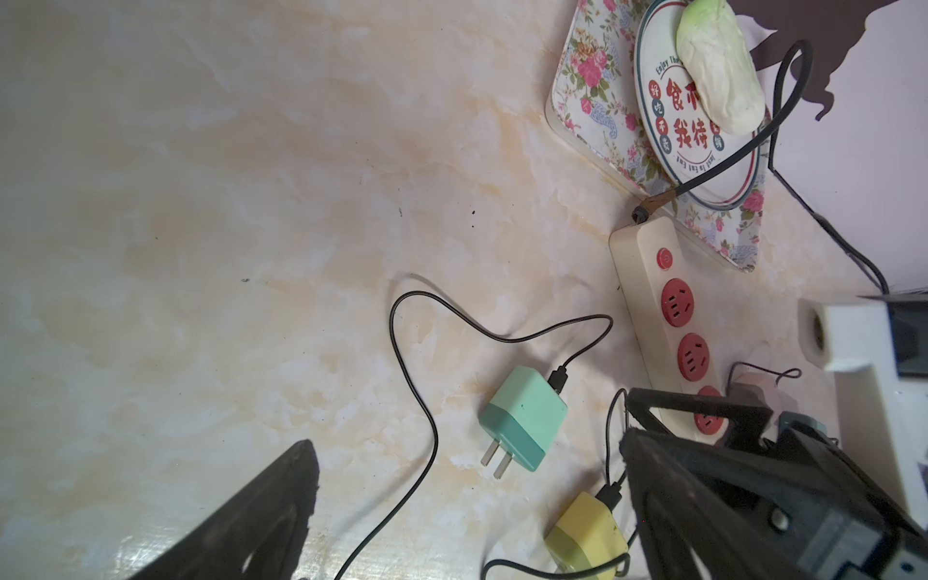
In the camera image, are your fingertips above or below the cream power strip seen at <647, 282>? below
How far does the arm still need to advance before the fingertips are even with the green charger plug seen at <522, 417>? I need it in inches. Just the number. 3.1
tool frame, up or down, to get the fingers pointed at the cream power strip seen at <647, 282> down
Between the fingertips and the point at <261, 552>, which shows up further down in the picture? the point at <261, 552>
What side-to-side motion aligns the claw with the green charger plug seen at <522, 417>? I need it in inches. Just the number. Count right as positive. +1.3
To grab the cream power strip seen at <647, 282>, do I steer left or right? right
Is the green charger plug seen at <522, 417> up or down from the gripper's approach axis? down
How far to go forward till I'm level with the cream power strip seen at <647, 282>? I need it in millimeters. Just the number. 166
